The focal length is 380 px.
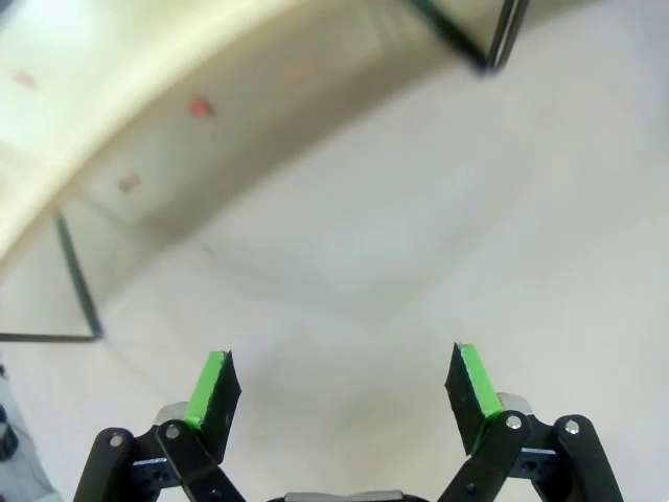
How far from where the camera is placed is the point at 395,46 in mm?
286

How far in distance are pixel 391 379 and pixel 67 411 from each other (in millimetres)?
312

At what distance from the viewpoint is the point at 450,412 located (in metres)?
0.247

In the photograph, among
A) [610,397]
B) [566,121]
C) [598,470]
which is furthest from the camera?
[566,121]

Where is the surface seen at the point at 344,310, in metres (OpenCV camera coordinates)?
(0.007, 0.037, 0.266)

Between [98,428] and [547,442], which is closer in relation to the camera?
[547,442]

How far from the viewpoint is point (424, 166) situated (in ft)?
0.887

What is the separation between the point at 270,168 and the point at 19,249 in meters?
0.191

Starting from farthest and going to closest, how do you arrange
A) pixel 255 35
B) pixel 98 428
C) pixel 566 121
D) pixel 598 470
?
pixel 98 428 > pixel 566 121 > pixel 255 35 > pixel 598 470

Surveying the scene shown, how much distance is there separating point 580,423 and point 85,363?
14.47 inches

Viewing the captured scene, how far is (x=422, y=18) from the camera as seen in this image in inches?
11.27

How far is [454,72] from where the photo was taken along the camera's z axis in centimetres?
27.6

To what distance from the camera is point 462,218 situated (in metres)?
0.263

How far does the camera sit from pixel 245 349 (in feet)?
0.892

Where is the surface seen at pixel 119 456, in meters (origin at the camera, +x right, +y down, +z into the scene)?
(-0.055, 0.051, 0.077)

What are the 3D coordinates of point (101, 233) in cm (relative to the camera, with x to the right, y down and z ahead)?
(-21.3, -2.1, 30.3)

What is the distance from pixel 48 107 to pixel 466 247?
27.0 centimetres

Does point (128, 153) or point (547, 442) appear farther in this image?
point (128, 153)

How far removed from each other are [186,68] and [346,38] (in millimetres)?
214

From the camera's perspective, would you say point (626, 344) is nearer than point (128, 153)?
Yes

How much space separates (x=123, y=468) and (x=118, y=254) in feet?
0.870

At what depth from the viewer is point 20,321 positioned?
0.307 meters

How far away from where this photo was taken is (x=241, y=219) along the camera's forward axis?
28.4cm
